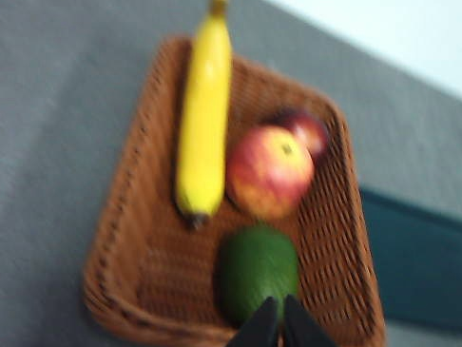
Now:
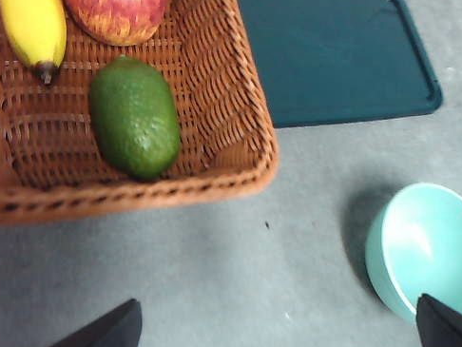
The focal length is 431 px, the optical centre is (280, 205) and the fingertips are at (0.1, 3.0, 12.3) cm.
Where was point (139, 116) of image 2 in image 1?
[269, 269]
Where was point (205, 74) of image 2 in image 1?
[320, 255]
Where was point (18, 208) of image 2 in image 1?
[147, 328]
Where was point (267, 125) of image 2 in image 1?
[379, 311]
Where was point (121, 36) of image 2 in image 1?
[262, 210]
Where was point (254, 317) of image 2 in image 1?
out of view
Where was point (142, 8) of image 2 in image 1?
[289, 191]
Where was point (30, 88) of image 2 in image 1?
[174, 232]
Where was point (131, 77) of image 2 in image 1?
[270, 236]
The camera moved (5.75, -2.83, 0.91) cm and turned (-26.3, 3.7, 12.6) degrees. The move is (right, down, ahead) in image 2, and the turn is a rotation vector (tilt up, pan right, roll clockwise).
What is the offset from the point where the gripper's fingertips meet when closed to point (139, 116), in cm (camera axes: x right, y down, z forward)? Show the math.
In image 1: (269, 269)
Lens distortion: small
With the camera's turn undone = (269, 269) rotated by (26.3, -3.7, -12.6) degrees = (232, 72)
Disparity in x = 232 - 139 = 93 px
Pixels from centre = 232 - 280 = -48 px
Depth = (focal length × move right - pixels from centre × move ahead) / disparity = (431 × 5.75 - (-48) × 0.91) / 93 = (2478.25 - (-43.68)) / 93 = 2521.93 / 93 = 27.1 cm
Right of the camera = (x - centre x) × depth / focal length = (139 - 280) × 27.1 / 431 = -8.9 cm
Down from the camera = (y - centre y) × depth / focal length = (116 - 205) × 27.1 / 431 = -5.6 cm
Offset = (right, down, depth) - fingertips = (-8.9, -5.6, 27.1) - (0.1, 3.0, 12.3) = (-9.0, -8.6, 14.8) cm
If I closed now, would that point be between the fingertips? no
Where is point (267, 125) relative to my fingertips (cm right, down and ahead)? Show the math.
In image 1: (379, 311)
Lens distortion: small
With the camera's turn undone = (379, 311) rotated by (26.3, -3.7, -12.6) degrees = (349, 90)
Disparity in x = 349 - 267 = 82 px
Pixels from centre = 349 - 280 = 69 px
Depth = (focal length × move right - pixels from centre × move ahead) / disparity = (431 × 5.75 - 69 × 0.91) / 82 = (2478.25 - 62.79) / 82 = 2415.46 / 82 = 29.5 cm
Right of the camera = (x - centre x) × depth / focal length = (267 - 280) × 29.5 / 431 = -0.9 cm
Down from the camera = (y - centre y) × depth / focal length = (125 - 205) × 29.5 / 431 = -5.5 cm
Offset = (right, down, depth) - fingertips = (-0.9, -5.5, 29.5) - (0.1, 3.0, 12.3) = (-1.0, -8.5, 17.2) cm
If I closed now, would that point be between the fingertips? no
